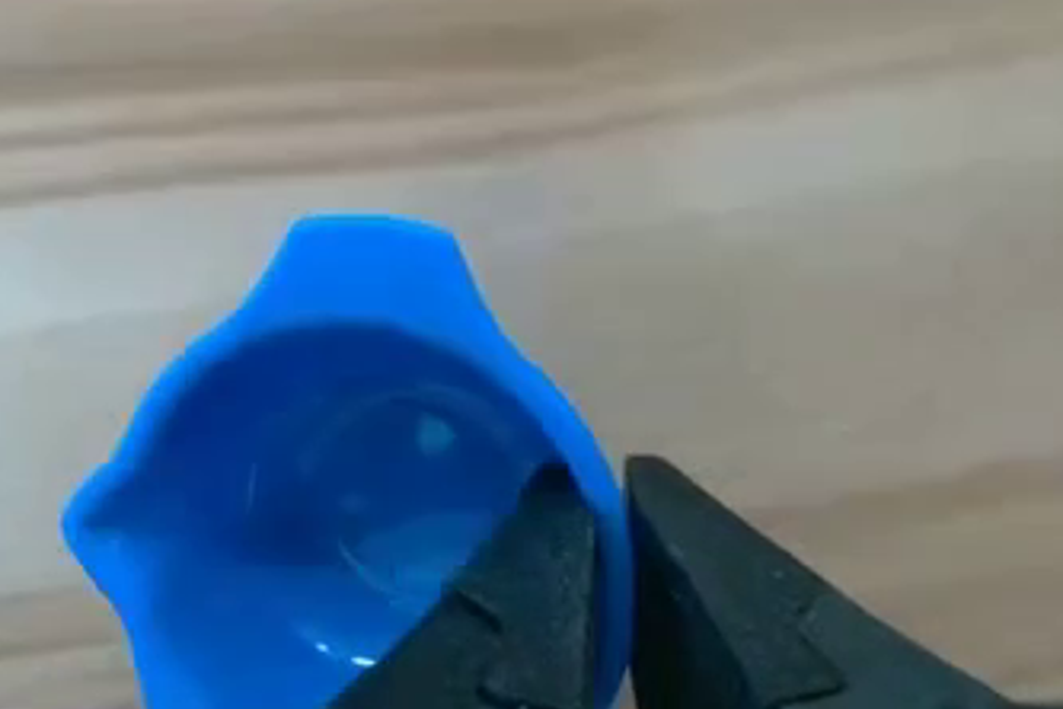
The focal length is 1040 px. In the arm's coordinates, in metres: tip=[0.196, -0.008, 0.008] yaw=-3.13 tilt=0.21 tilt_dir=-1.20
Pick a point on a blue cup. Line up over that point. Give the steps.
Blue cup: pixel (352, 419)
Going straight down, the gripper lands at: (608, 436)
Offset right in the picture ≈ -0.029 m
Offset up in the picture ≈ 0.006 m
Picture right, in the arm's axes = (cos(yaw), sin(yaw)) = (cos(-3.13), sin(-3.13)) = (-1.000, -0.012)
Picture up, in the arm's axes = (-sin(yaw), cos(yaw)) = (0.012, -1.000)
Move = offset right × picture right + offset up × picture up = -0.029 × (-1.000, -0.012) + 0.006 × (0.012, -1.000) = (0.029, -0.006) m
New position = tip + move = (0.196, -0.008) + (0.029, -0.006) = (0.225, -0.014) m
Length of the move = √(0.029² + (-0.006)²) = 0.030 m
Lined up to begin with (within 0.02 m)? 0.030 ≥ 0.02, so no
